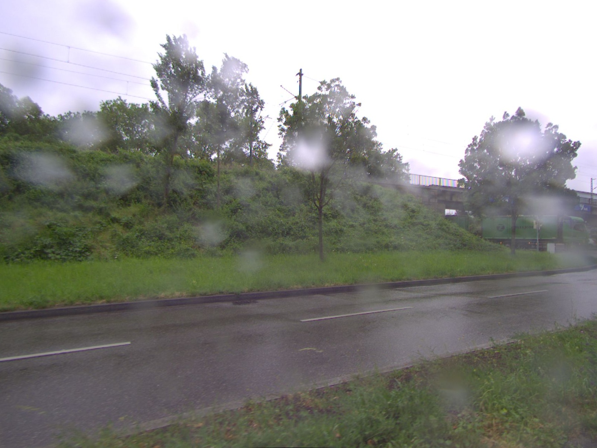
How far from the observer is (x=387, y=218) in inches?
1030

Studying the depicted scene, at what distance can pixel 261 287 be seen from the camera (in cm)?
1000

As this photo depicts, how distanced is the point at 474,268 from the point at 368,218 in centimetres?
1050

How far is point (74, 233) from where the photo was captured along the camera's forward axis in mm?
14035

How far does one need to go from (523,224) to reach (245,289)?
40477mm

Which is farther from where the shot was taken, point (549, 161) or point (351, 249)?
point (549, 161)

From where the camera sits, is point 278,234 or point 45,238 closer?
point 45,238

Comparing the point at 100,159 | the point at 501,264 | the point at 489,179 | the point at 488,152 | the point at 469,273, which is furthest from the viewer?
the point at 489,179

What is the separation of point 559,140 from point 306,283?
20341 millimetres

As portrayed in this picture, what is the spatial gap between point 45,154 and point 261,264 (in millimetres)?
13046

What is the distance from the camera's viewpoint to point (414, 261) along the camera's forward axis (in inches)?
644

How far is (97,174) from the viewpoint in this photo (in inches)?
762

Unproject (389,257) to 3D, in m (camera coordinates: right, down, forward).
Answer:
(4.46, 1.57, 17.98)

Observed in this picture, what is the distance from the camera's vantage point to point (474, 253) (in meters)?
21.2

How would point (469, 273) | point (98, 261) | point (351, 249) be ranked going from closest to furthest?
point (98, 261) < point (469, 273) < point (351, 249)

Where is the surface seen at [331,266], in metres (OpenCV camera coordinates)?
(1.32, 1.63, 14.73)

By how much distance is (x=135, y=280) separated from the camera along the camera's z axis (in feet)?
29.6

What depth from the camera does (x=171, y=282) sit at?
941 cm

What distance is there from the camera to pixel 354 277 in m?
12.0

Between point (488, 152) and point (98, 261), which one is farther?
point (488, 152)

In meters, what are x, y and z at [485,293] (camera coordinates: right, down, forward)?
(4.98, 1.78, 9.81)

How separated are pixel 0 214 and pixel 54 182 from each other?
8.97 feet

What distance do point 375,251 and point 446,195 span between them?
26.4 meters
